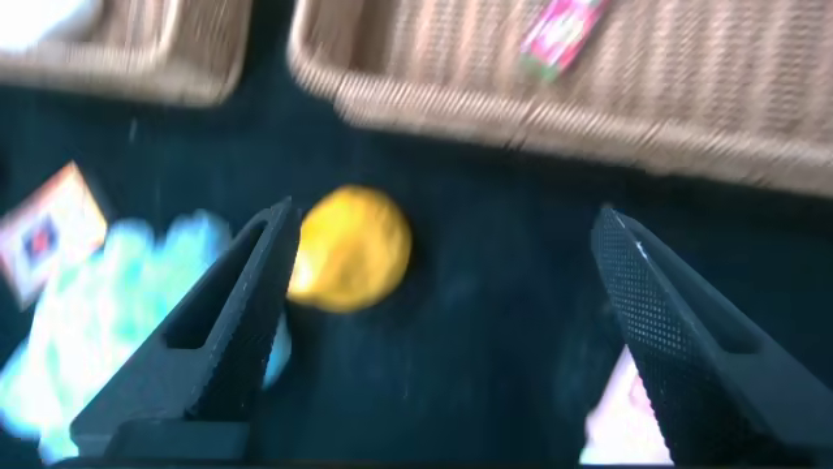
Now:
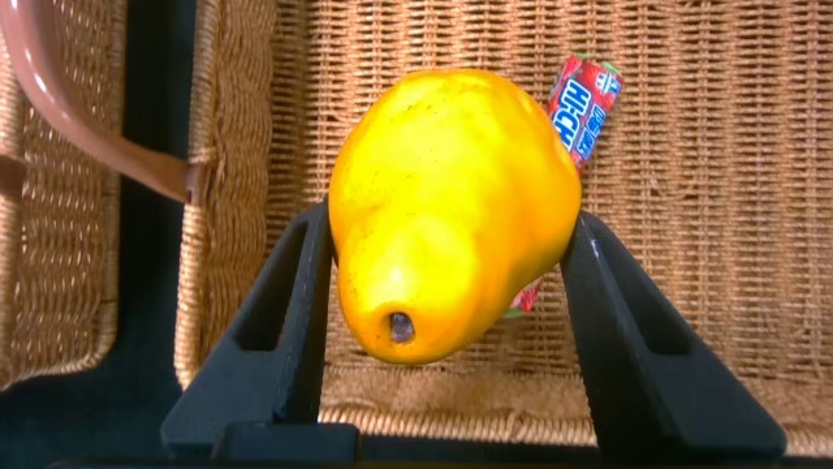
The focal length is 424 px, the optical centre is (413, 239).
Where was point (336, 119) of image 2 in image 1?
out of view
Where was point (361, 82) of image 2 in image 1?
out of view
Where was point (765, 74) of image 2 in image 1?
out of view
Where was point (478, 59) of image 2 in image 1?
out of view
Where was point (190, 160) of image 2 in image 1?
out of view
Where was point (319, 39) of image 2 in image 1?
out of view
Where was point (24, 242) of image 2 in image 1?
out of view
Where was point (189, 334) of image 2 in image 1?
[301, 24]
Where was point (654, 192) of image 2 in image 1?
out of view
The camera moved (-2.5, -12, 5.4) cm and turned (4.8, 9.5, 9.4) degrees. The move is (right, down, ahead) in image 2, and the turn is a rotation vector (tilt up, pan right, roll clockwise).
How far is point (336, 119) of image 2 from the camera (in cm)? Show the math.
Same point in image 1: out of view, so can't triangulate
Estimated depth ≈ 23.2 cm
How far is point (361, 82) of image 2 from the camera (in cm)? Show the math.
Same point in image 1: out of view, so can't triangulate
Estimated depth ≈ 23.2 cm
